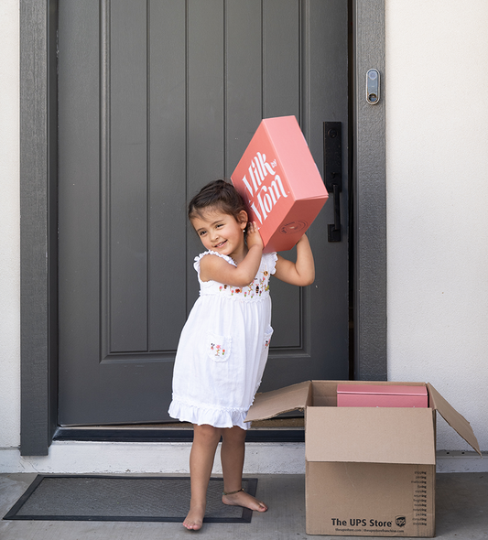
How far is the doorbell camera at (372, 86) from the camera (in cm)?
210.4
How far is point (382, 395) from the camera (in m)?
1.816
